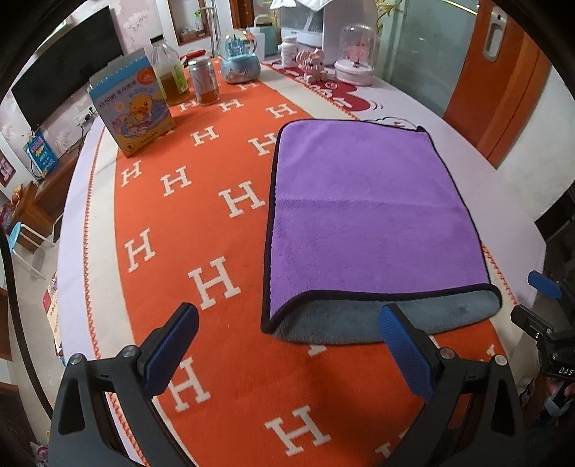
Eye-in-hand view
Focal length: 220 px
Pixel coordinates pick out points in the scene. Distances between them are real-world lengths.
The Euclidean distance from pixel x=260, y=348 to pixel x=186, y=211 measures 19 cm.
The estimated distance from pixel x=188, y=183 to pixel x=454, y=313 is 37 cm.
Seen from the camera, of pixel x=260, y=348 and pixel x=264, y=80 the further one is pixel x=264, y=80.
